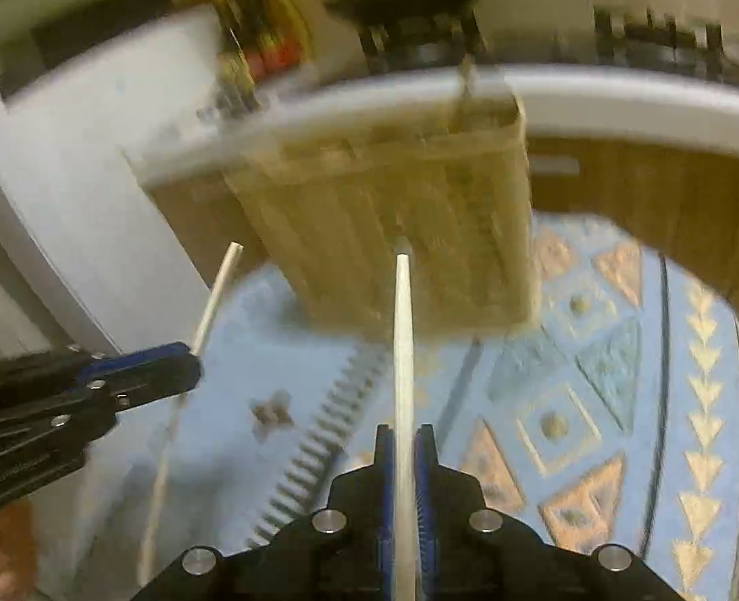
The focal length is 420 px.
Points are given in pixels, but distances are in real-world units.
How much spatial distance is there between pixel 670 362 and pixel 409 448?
0.690ft

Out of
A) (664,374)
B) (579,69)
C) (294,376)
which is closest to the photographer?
(664,374)

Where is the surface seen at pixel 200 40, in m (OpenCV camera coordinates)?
(-0.402, -0.608, 0.772)

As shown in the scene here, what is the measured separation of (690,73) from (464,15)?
391 mm

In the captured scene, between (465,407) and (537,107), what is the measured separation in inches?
12.17

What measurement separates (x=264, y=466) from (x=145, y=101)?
78.5 cm

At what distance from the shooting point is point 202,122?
0.741 m

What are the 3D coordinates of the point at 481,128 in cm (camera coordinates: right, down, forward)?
(6.9, -11.1, 24.2)

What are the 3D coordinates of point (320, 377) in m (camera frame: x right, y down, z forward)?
(-0.037, 0.058, 0.310)

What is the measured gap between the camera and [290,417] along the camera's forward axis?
0.956ft

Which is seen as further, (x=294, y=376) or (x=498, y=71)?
(x=498, y=71)

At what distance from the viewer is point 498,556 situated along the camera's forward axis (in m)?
0.065

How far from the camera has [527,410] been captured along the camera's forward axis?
0.766 ft

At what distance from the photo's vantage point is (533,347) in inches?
10.46

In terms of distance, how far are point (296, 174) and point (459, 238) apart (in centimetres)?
10.1

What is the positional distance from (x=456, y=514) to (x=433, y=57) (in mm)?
642

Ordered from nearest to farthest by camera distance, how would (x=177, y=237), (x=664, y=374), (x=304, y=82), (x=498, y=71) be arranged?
(x=664, y=374), (x=498, y=71), (x=304, y=82), (x=177, y=237)

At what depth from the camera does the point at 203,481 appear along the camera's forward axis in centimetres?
27.3

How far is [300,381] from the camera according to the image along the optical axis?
0.315 metres

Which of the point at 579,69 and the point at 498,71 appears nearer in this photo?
the point at 579,69

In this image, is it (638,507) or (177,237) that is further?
(177,237)

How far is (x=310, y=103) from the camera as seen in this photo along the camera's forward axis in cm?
52.0

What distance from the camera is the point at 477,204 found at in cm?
21.2
